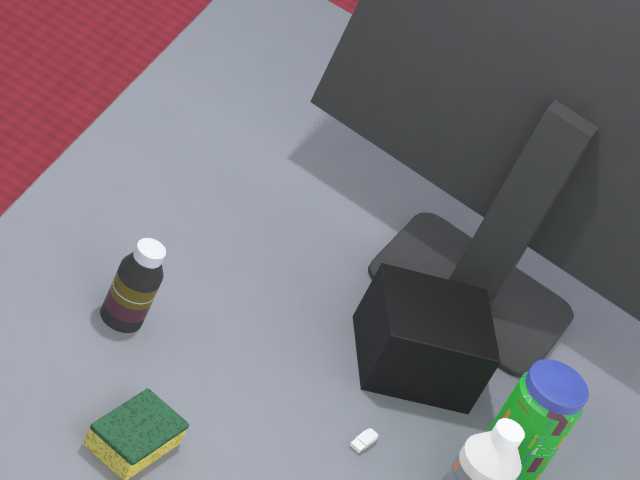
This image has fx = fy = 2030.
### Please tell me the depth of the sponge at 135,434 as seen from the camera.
about 1.92 meters

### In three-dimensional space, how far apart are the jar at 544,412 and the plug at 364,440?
about 0.19 meters

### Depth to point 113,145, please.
about 2.28 meters

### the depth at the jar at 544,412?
about 2.00 meters

